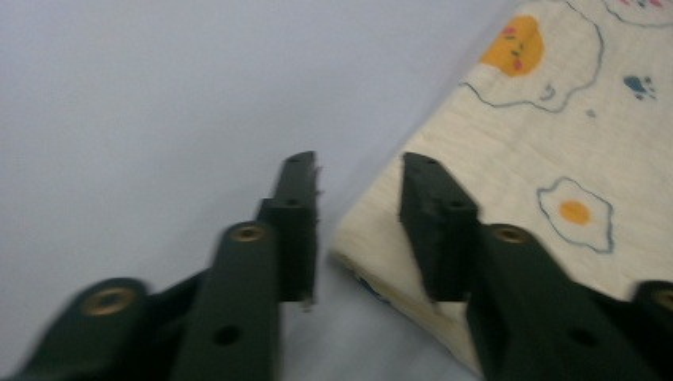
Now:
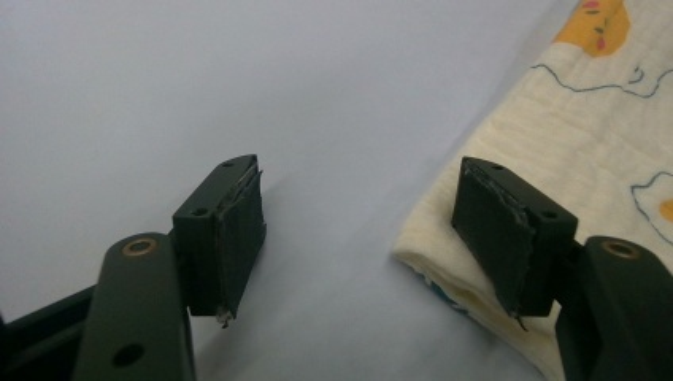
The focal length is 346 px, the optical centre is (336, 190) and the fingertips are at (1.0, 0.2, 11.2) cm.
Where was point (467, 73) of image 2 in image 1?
[409, 91]
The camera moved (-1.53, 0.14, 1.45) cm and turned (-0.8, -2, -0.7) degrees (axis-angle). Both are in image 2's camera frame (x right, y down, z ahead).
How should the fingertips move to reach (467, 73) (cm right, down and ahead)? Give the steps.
In image 1: (409, 91)
Lens distortion: small
With the camera's turn undone = (409, 91) rotated by (0.8, 2, 0.7) degrees = (423, 86)
Parallax in x = 423 - 467 = -44 px
Pixels from centre = 423 - 336 = 87 px
Depth = (focal length * move right - pixels from centre * move ahead) / parallax = (346 * (-1.53) - 87 * 1.45) / (-44) = (-529.38 - 126.15) / (-44) = -655.53 / (-44) = 14.9 cm
Right of the camera = (x - centre x) * depth / focal length = (467 - 336) * 14.9 / 346 = 5.6 cm
Down from the camera = (y - centre y) * depth / focal length = (73 - 190) * 14.9 / 346 = -5.0 cm
Offset = (right, down, depth) - fingertips = (5.6, -5.0, 14.9) - (1.0, 0.2, 11.2) = (4.6, -5.2, 3.7) cm
Between the fingers? no
